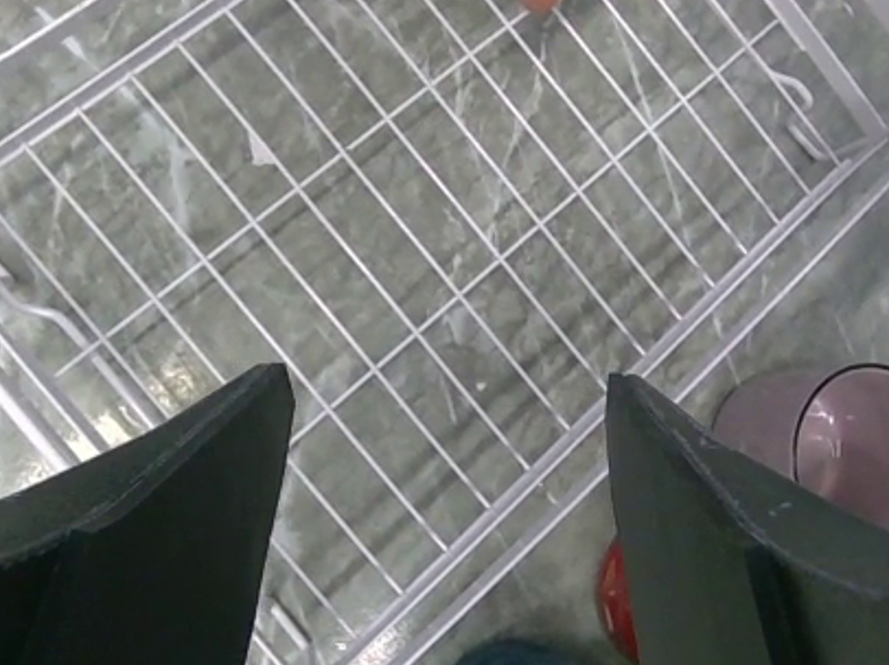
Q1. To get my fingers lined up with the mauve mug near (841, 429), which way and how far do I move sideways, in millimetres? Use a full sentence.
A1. To be in line with the mauve mug near (841, 429), the fingertips should slide 209 mm right.

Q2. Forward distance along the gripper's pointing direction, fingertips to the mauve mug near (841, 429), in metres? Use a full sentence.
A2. Counting only the direction the gripper points, the mauve mug near (841, 429) is ahead of the jaw tips by 0.169 m.

